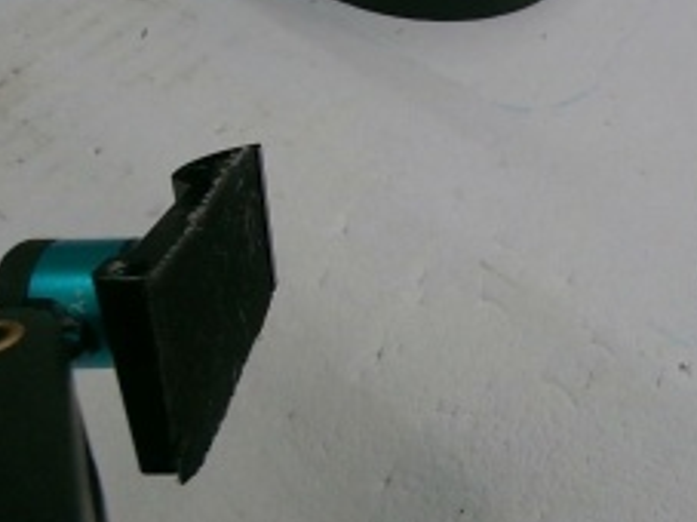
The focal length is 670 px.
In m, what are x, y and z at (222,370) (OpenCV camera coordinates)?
(-0.016, 0.014, 0.093)

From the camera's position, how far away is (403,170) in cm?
21.8

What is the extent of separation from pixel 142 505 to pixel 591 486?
10.5 centimetres

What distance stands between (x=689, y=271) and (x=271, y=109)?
0.484 feet

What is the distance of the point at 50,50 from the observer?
0.802 feet

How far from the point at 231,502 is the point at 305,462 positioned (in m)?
0.018

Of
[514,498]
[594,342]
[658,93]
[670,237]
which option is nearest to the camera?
[514,498]

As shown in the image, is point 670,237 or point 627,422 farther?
point 670,237

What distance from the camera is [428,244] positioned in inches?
7.94

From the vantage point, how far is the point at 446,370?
0.179 meters

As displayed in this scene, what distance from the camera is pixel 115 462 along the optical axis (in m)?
0.165

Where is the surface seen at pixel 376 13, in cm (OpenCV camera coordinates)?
(1.1, -10.0, 26.4)

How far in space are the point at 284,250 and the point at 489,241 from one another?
0.062 m

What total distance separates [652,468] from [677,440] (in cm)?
1.1

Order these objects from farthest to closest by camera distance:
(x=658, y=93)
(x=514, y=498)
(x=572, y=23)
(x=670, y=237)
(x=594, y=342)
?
(x=572, y=23), (x=658, y=93), (x=670, y=237), (x=594, y=342), (x=514, y=498)

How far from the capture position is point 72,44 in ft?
0.808

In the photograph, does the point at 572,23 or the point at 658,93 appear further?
the point at 572,23

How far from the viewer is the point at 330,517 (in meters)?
0.158

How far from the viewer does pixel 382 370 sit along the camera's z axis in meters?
0.178

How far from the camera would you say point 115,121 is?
226 mm

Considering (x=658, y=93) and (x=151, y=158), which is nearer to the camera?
(x=151, y=158)

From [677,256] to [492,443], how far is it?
0.089 meters

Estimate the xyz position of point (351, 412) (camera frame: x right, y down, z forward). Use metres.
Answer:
(0.001, 0.038, 0.172)
